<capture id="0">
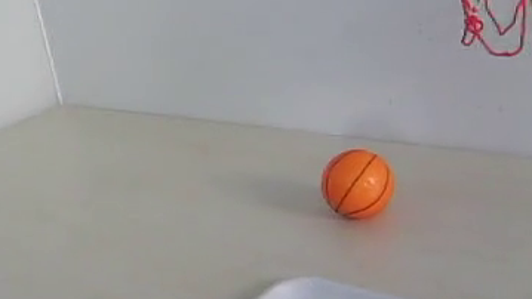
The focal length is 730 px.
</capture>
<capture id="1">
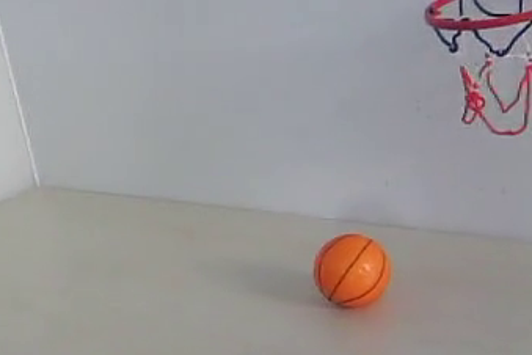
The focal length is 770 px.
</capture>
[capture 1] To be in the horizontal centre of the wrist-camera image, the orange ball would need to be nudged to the left.
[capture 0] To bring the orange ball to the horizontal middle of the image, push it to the left.
